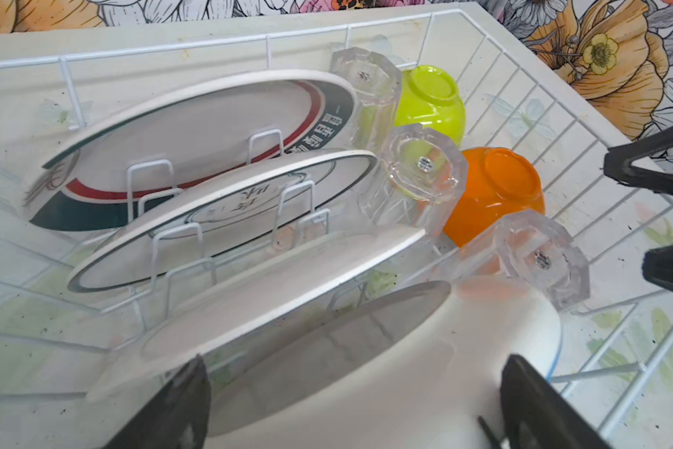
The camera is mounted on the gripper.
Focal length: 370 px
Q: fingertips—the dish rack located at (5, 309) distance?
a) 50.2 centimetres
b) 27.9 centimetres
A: b
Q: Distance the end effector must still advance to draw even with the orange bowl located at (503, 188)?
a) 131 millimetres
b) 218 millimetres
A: b
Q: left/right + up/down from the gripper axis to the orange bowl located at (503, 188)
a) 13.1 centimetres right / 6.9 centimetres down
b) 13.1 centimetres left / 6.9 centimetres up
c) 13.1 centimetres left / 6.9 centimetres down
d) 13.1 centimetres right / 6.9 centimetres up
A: a
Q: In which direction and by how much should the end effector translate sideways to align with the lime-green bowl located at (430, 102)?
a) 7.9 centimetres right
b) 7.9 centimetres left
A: a
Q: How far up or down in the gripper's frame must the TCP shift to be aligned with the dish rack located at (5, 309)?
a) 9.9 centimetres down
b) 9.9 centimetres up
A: a
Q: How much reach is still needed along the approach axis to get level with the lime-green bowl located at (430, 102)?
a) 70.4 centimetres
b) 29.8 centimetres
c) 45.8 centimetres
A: b
